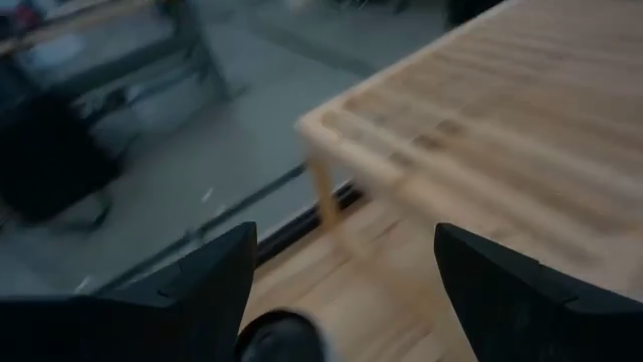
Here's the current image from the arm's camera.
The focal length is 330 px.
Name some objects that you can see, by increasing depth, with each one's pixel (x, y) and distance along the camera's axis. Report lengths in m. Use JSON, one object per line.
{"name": "wooden slatted rack", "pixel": [520, 128], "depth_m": 0.235}
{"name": "black chair", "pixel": [49, 160], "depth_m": 1.673}

